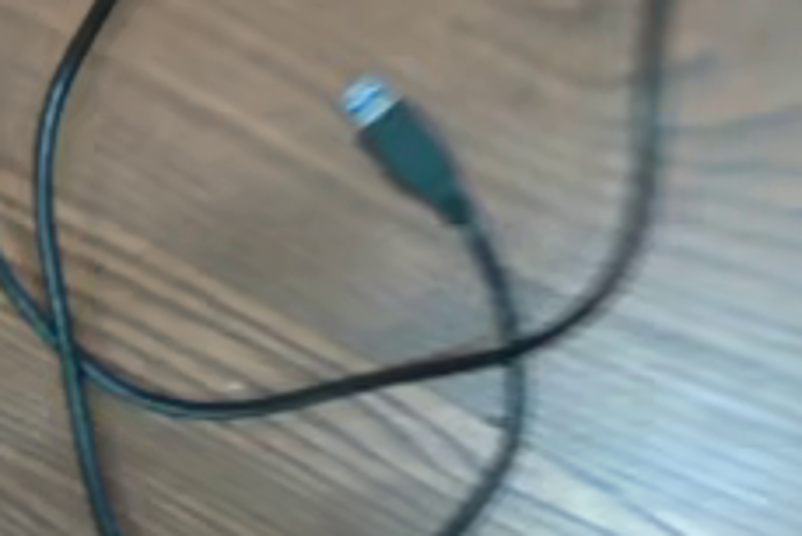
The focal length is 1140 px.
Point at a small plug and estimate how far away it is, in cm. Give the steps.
Position in the image: (397, 131)
Endpoints: (349, 88), (475, 214)
Size in the image = sqrt((475 - 349)^2 + (214 - 88)^2) = 178 px
True size ≈ 4.9 cm
Depth = focal length * true size / size in the image = 1140 * 4.9 / 178 = 31.4 cm
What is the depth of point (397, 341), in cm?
30.9
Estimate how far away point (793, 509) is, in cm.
31.3
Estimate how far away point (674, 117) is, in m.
0.32
